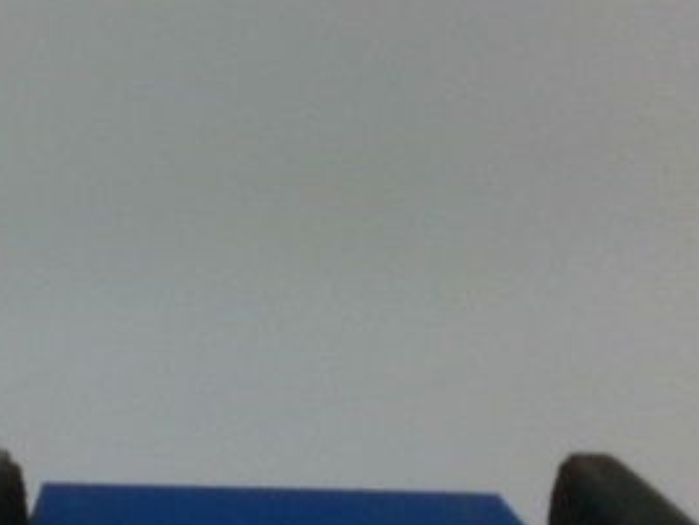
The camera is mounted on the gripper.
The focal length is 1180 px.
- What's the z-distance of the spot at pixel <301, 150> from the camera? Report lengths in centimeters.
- The range from the camera to the spot at pixel <301, 150> is 29.6 cm.
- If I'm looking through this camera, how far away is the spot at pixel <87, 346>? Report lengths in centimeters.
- The depth of the spot at pixel <87, 346> is 28.9 cm.
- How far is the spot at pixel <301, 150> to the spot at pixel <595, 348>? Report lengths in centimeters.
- The estimated distance from the spot at pixel <595, 348> to the spot at pixel <301, 150> is 9.0 cm.
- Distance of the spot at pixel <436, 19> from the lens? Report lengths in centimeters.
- The scene depth at the spot at pixel <436, 19> is 30.0 cm.
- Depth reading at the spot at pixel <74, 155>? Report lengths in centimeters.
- The distance from the camera to the spot at pixel <74, 155> comes out to 28.8 cm.
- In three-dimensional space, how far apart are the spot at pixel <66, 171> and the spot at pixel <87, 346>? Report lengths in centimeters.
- The 3D distance between the spot at pixel <66, 171> and the spot at pixel <87, 346> comes to 4.4 cm.
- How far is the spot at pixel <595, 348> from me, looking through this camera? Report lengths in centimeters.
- The spot at pixel <595, 348> sits 30.8 cm from the camera.
